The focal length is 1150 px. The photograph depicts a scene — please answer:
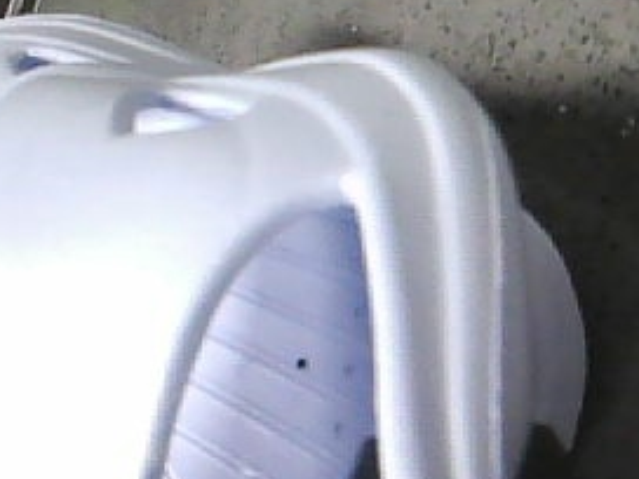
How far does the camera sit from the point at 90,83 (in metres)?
0.178

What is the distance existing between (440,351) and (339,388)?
0.199ft

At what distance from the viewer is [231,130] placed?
0.463 ft

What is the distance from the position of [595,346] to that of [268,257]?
0.085 meters

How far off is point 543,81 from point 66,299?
0.484ft

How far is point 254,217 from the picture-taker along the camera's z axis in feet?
0.423

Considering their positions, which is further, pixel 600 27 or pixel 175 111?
pixel 600 27

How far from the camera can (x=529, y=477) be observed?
0.101 meters

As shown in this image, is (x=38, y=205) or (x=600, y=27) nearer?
(x=38, y=205)

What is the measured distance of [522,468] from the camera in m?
0.103

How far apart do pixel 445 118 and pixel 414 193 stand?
1.1 centimetres

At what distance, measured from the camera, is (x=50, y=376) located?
0.145 meters

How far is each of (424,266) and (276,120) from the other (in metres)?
0.037

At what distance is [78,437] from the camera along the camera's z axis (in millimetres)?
139

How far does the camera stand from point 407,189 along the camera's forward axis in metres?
0.111

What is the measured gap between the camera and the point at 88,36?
0.899ft

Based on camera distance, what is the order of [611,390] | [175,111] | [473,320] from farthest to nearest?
[611,390]
[175,111]
[473,320]

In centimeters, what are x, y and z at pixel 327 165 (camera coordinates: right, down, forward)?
(0.1, -0.8, 12.2)

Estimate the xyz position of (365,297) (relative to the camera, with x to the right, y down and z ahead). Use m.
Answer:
(0.006, 0.008, 0.158)

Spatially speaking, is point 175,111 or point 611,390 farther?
point 611,390

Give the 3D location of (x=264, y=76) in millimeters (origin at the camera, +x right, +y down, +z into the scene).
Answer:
(-7, -21, 148)

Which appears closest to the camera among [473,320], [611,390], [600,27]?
[473,320]

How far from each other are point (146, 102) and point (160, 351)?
0.147 feet
